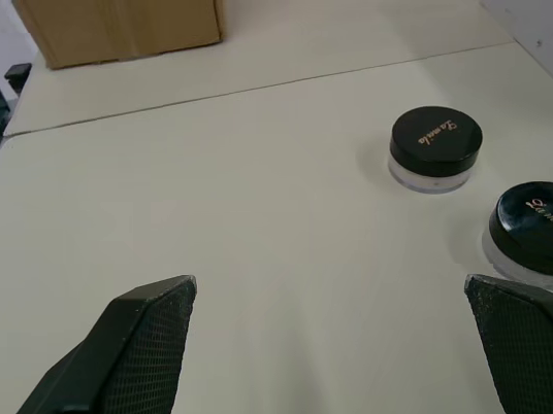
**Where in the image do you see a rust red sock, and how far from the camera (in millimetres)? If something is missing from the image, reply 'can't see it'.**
can't see it

